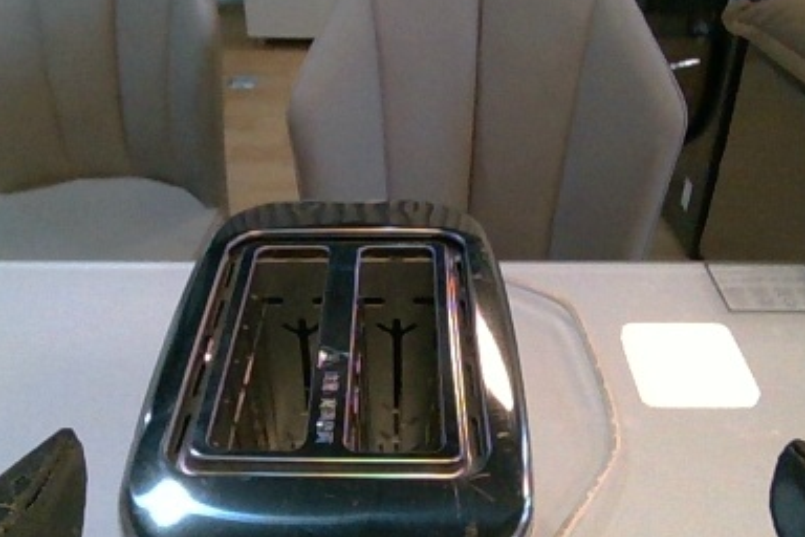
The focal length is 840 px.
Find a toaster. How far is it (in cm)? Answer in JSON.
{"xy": [328, 481], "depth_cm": 29.4}
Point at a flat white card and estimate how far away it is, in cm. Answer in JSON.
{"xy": [688, 363], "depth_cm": 65.0}
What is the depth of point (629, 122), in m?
1.051
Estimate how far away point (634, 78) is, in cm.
103.5
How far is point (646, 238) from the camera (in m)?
1.102
